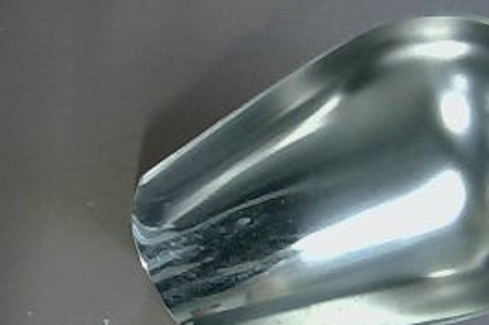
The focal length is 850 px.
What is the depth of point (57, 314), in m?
0.303
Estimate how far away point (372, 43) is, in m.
0.265
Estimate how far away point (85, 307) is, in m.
0.303
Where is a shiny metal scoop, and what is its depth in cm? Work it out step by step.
Position in the image: (409, 182)
Edge pixels: (410, 21), (475, 315)
Size in the image = √((475 - 410)² + (315 - 21)²) = 301 px
True size ≈ 9.7 cm
Distance = focal length · true size / size in the image = 850 · 9.7 / 301 = 27.4 cm
